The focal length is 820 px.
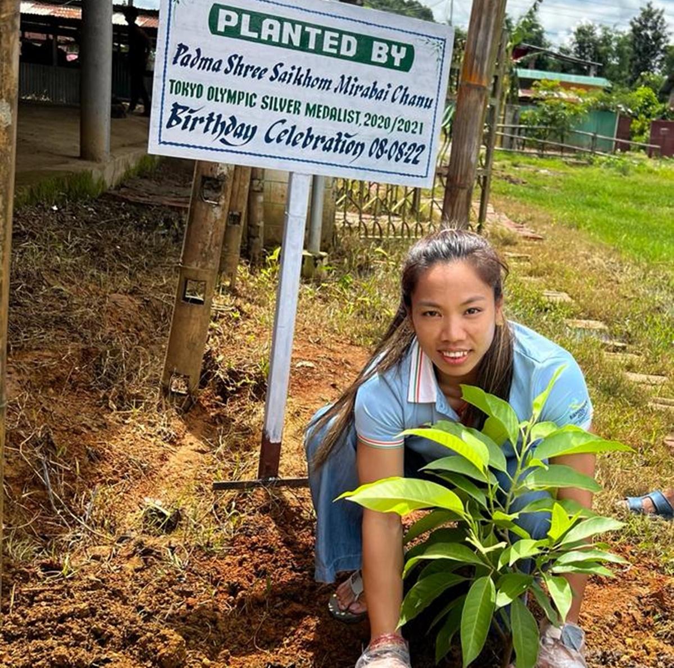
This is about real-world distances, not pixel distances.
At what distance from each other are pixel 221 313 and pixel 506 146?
2423 centimetres

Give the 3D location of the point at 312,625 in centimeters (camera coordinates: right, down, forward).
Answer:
(-6, 75, 213)

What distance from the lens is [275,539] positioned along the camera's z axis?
2.42 metres

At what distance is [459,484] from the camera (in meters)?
1.67

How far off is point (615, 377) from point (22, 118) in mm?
6867

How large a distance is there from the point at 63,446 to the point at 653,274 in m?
5.77

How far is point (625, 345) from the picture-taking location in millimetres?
4949

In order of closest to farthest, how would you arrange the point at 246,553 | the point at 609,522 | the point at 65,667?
the point at 609,522
the point at 65,667
the point at 246,553

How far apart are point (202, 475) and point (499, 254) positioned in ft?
4.06

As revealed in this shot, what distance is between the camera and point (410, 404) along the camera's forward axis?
193 centimetres

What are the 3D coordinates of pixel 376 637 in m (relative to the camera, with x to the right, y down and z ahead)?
(0.09, 0.68, 1.84)

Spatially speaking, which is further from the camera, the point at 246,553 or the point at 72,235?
the point at 72,235

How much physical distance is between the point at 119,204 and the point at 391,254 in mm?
1979

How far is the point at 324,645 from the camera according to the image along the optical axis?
2061mm

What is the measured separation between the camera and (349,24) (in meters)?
2.27

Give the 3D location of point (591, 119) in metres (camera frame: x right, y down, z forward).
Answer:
(10.96, -9.20, 35.47)

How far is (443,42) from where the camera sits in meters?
2.46

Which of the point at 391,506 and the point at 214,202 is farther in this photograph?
the point at 214,202

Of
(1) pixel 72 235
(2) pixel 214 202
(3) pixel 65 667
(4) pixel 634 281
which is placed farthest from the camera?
(4) pixel 634 281

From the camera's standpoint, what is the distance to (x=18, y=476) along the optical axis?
240 centimetres

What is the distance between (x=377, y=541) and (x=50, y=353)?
168 cm

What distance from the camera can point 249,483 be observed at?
258cm
